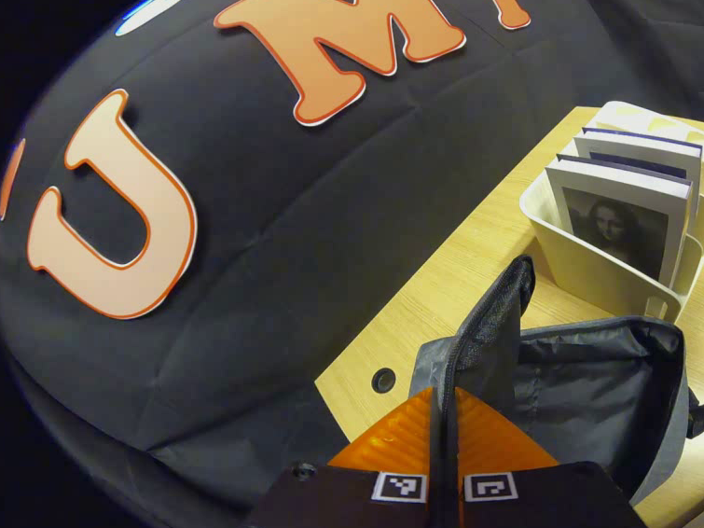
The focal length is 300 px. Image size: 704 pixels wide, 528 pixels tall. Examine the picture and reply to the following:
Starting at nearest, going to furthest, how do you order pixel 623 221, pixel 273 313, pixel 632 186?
1. pixel 632 186
2. pixel 623 221
3. pixel 273 313

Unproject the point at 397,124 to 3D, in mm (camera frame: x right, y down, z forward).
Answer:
(62, -265, 447)

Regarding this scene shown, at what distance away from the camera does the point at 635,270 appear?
202 millimetres

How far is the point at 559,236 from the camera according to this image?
0.964 feet

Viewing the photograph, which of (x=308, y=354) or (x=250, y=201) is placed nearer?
(x=250, y=201)

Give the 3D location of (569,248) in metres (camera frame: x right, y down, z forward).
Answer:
(0.263, -0.024, 0.295)

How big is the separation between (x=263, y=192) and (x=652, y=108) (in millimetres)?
1202

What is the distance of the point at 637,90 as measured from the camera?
1.443ft

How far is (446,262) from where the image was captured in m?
0.62

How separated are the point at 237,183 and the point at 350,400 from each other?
50.5 cm

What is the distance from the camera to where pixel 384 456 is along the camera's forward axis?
0.257 feet

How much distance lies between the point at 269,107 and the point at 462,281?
49.3 centimetres

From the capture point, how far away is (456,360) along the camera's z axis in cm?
13.6

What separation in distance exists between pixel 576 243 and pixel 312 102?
0.40 metres

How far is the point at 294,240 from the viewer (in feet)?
1.51

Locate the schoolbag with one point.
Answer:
(586, 386)

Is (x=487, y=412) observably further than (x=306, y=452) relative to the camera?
No

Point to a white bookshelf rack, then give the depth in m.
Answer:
(596, 270), 0.272 m

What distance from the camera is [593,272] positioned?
0.932 feet
